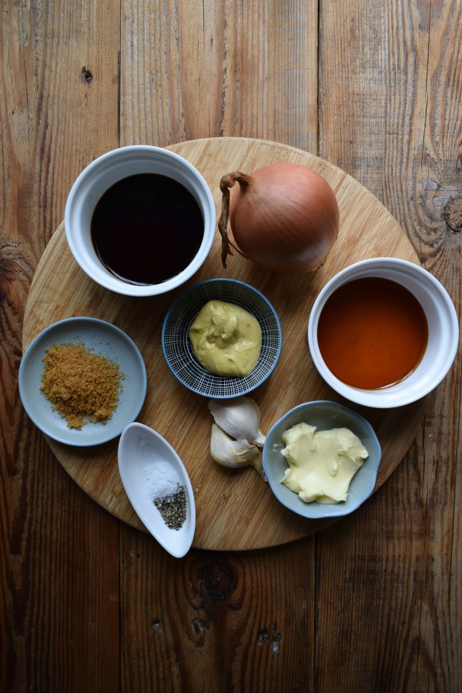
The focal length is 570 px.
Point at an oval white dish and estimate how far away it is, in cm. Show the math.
Location: (156, 484)
Edges: (132, 424), (184, 554)
Apparent span = sqrt((184 - 132)**2 + (554 - 424)**2) = 140 px
Real span ~ 9.4 cm
Depth = focal length * real span / apparent span = 570 * 9.4 / 140 = 38.3 cm
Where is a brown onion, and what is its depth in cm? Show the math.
Location: (279, 217)
Edges: (222, 203), (338, 229)
Apparent span = sqrt((338 - 222)**2 + (229 - 203)**2) = 119 px
Real span ~ 7.2 cm
Depth = focal length * real span / apparent span = 570 * 7.2 / 119 = 34.5 cm
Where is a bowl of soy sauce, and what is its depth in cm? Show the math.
Location: (140, 220)
Edges: (65, 225), (215, 215)
Apparent span = sqrt((215 - 65)**2 + (225 - 215)**2) = 150 px
Real span ~ 9.7 cm
Depth = focal length * real span / apparent span = 570 * 9.7 / 150 = 36.9 cm
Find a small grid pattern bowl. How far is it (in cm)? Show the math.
Location: (185, 348)
Edges: (172, 371), (268, 302)
Apparent span = sqrt((268 - 172)**2 + (371 - 302)**2) = 118 px
Real span ~ 7.9 cm
Depth = focal length * real span / apparent span = 570 * 7.9 / 118 = 38.2 cm
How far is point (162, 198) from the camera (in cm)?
36.7
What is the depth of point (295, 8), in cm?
40.3
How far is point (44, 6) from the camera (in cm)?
40.4
